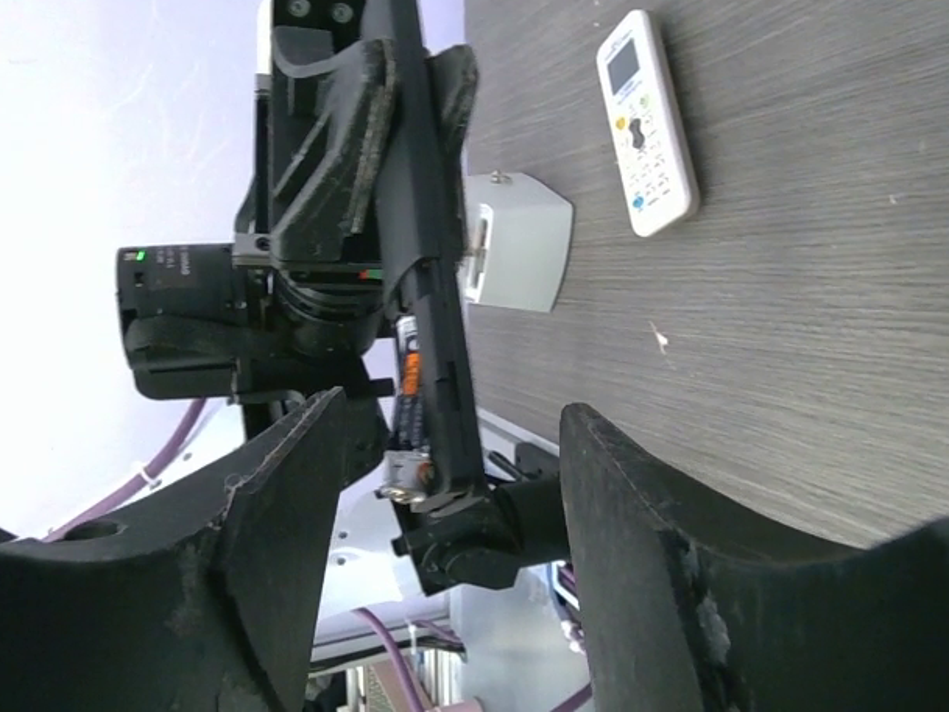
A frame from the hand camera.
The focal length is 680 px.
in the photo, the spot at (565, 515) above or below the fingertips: below
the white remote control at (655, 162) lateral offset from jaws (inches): right: 4
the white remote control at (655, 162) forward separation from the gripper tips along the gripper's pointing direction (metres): 0.24
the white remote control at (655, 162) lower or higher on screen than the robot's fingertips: higher
